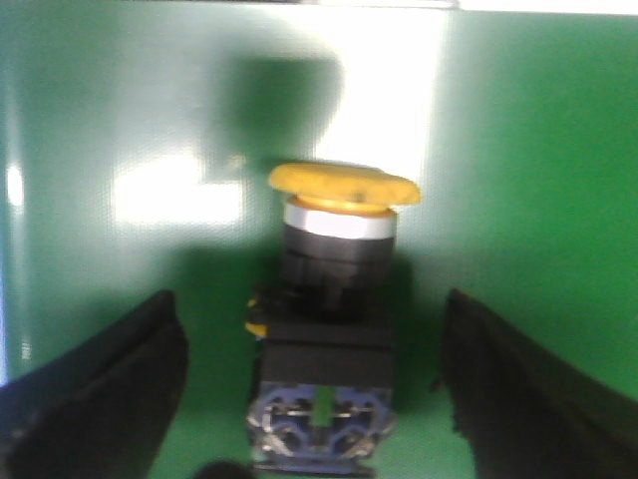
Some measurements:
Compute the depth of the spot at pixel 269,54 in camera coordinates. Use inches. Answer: Roughly 5.4 inches.
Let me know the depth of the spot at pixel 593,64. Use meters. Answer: About 0.144 meters.
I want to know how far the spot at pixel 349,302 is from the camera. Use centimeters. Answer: 11.9 centimeters or so.
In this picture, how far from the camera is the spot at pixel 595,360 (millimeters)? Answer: 155 millimeters, roughly.
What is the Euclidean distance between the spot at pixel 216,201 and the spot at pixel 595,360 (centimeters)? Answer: It comes to 12.8 centimeters.
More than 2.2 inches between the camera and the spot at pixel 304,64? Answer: Yes.
